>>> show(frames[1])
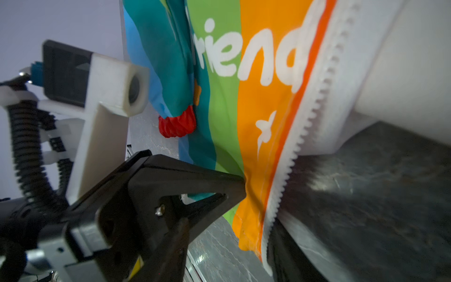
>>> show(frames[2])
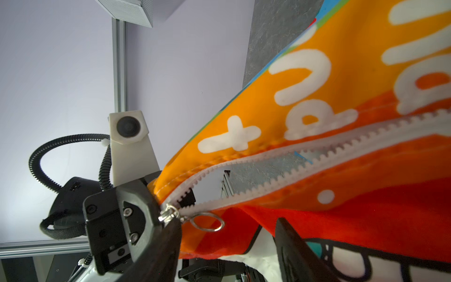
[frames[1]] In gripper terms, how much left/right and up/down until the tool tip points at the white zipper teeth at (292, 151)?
Right: 3.1 centimeters, then up: 4.8 centimeters.

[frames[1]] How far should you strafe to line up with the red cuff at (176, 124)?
Left: 4.0 centimeters.

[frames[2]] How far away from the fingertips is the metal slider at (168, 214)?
Roughly 3.8 centimeters.

